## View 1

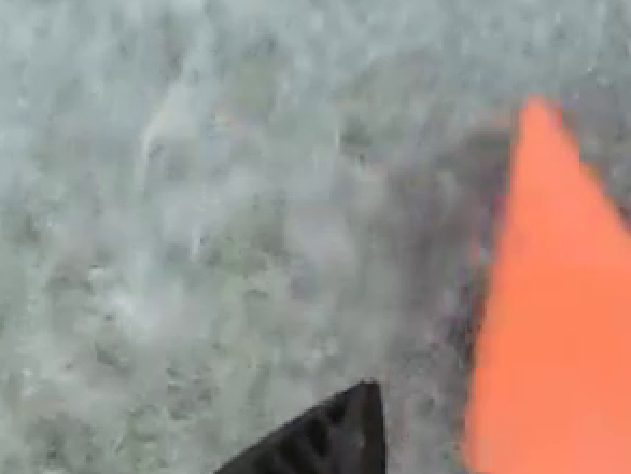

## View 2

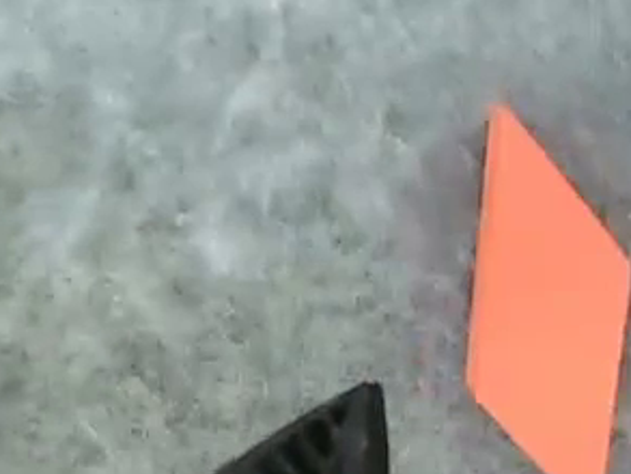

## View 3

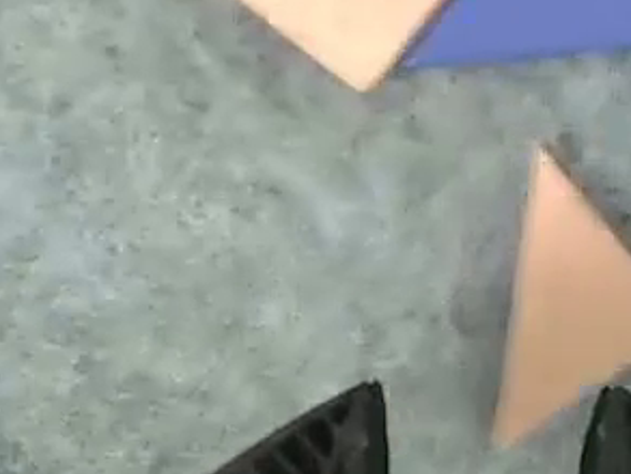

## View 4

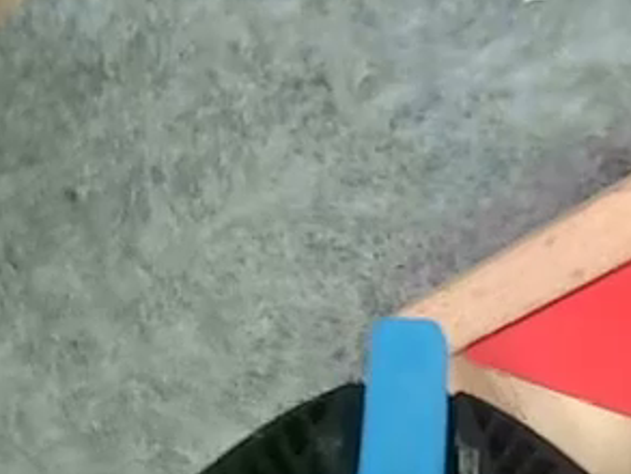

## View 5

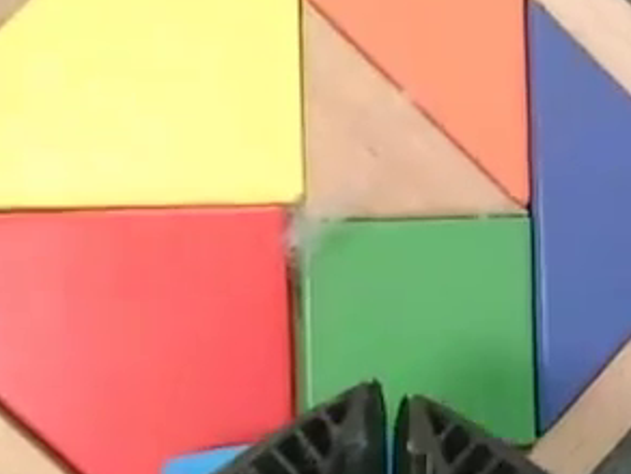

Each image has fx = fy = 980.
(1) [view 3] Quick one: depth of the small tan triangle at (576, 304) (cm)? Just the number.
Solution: 14.5
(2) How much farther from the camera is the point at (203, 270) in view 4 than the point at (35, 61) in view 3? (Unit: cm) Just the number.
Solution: 4.0
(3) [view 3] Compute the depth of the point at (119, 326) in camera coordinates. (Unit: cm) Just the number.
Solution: 15.5
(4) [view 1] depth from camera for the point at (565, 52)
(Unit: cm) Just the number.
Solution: 13.1
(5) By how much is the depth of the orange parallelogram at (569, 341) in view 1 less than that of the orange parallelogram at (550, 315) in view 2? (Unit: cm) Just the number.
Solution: 4.0
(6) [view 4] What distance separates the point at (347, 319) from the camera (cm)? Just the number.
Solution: 17.3
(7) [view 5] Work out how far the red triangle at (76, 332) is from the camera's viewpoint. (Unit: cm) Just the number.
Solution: 16.1
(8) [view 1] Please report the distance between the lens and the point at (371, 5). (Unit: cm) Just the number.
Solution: 12.9
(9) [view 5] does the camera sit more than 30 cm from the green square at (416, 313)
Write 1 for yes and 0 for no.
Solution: 0
